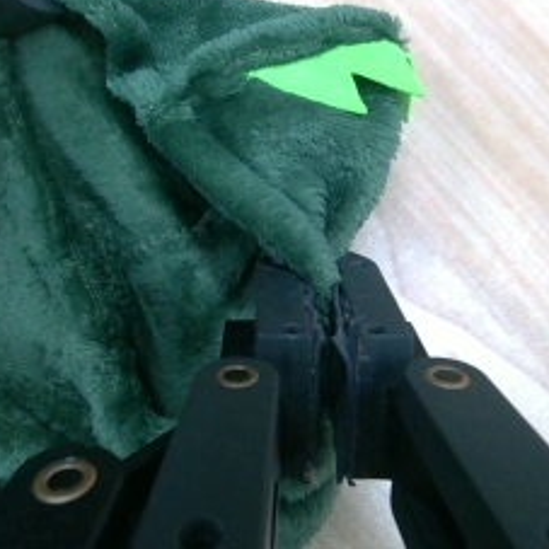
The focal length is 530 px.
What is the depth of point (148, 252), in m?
0.112
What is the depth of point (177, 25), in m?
0.107
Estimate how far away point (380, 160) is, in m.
0.098
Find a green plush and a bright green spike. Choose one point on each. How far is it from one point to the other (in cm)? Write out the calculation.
Green plush: pixel (32, 192), depth ~ 10.9 cm
Bright green spike: pixel (315, 78), depth ~ 9.5 cm
Difference in the image plane ~ 6.1 cm
Depth difference = 10.9 - 9.5 = 1.4 cm
Total distance = sqrt(difference in the image plane**2 + depth difference**2) = sqrt(6.1**2 + 1.4**2) = 6.3 cm
